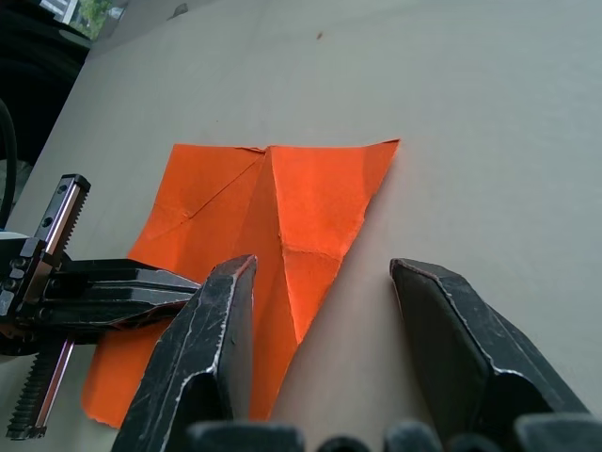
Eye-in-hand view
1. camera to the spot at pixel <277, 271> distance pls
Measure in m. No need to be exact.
about 0.12 m
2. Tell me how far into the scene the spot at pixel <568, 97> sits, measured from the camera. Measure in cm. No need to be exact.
about 10 cm
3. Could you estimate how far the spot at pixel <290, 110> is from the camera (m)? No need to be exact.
about 0.17 m
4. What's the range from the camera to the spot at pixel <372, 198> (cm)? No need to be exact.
about 12 cm
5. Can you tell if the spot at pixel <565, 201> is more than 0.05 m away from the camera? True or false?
true
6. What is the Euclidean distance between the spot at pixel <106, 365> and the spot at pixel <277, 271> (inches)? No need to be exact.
about 5 in
